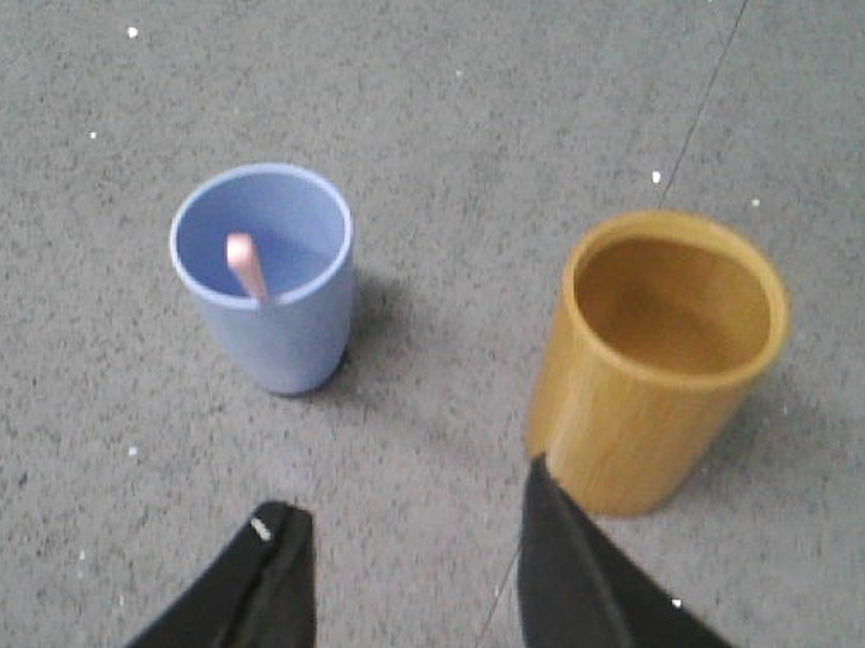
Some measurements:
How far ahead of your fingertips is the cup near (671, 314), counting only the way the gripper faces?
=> 9.9 inches
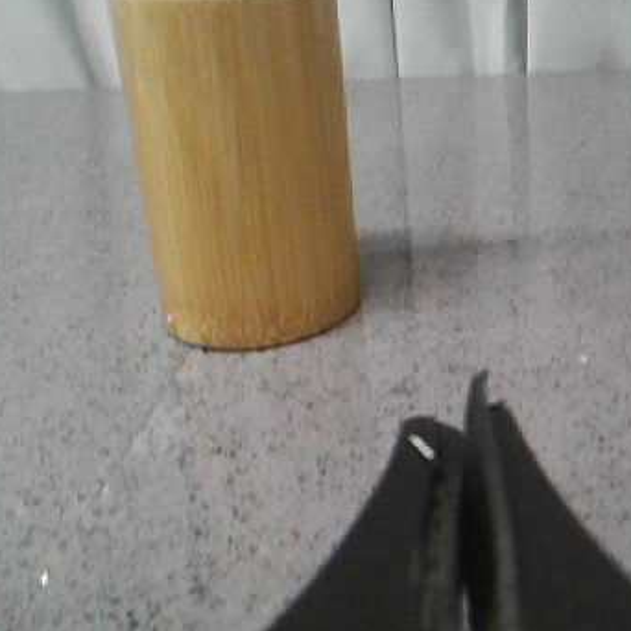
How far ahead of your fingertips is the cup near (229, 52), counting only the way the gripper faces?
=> 8.2 inches
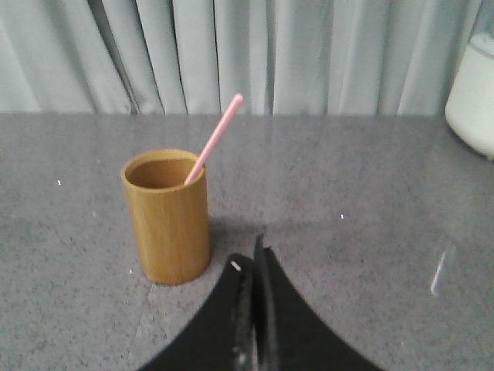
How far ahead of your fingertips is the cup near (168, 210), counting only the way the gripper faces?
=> 8.9 inches
